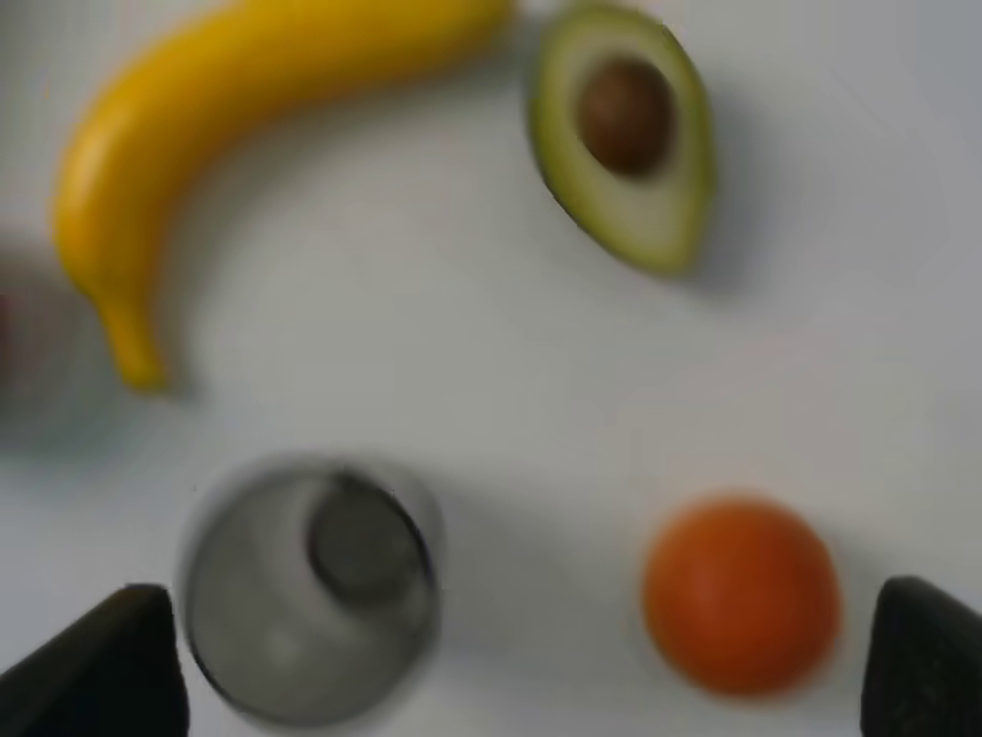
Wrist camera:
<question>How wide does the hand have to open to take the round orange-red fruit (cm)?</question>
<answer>6.7 cm</answer>
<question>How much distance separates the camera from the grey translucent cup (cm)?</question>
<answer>29.9 cm</answer>
